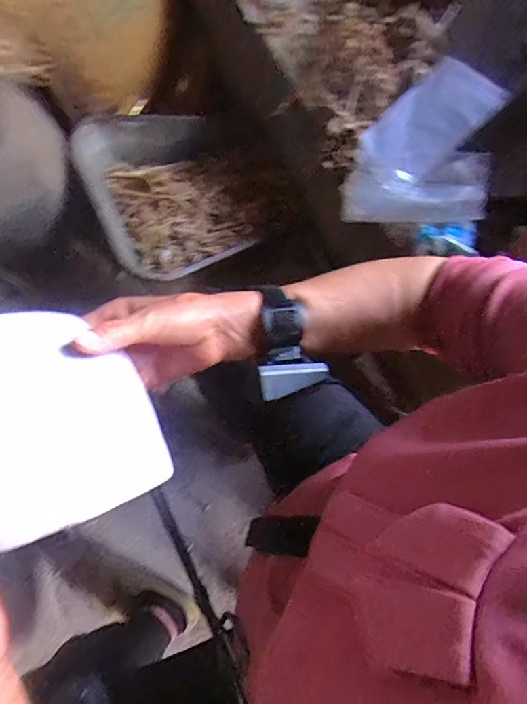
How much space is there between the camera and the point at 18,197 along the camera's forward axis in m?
0.866

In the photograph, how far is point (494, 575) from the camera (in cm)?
18.5

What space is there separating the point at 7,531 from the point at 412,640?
231mm

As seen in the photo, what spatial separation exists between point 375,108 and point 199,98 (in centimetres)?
59.2

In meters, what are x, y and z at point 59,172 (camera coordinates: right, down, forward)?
(-0.408, -0.358, 0.881)

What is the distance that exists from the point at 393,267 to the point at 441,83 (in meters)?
0.527

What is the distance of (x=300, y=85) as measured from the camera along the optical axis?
2.649 feet

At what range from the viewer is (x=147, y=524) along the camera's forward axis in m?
0.865

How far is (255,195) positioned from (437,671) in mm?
1100

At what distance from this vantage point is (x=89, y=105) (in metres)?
1.045

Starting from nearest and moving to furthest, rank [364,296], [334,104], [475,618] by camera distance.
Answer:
[475,618]
[364,296]
[334,104]

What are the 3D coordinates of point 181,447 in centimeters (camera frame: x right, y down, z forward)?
(-17.1, 19.7, 91.9)

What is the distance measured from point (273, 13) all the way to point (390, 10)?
0.238 metres

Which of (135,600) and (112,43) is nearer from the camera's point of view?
(135,600)

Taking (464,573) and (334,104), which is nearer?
(464,573)

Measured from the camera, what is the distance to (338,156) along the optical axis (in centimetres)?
79.5

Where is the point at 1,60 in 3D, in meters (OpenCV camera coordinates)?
(-0.461, -0.511, 0.773)

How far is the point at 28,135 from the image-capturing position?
2.724 feet

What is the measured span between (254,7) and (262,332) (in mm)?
891

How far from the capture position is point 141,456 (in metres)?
0.319

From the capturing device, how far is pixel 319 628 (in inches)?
10.33

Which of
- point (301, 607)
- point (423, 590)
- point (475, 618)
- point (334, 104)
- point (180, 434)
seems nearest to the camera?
point (475, 618)
